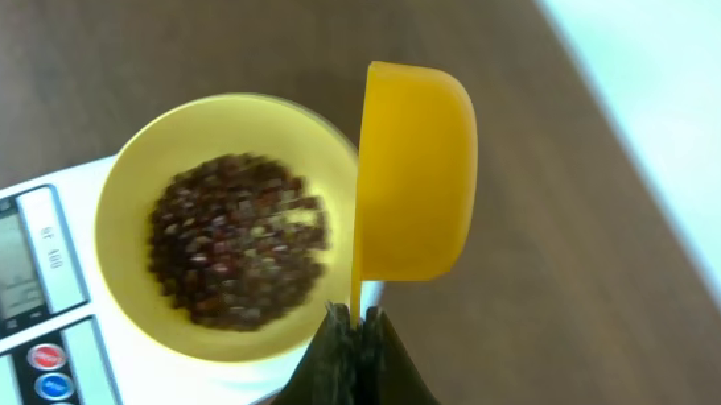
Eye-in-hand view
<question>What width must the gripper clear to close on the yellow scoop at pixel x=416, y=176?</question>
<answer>About 1.2 inches, judging by the image.</answer>
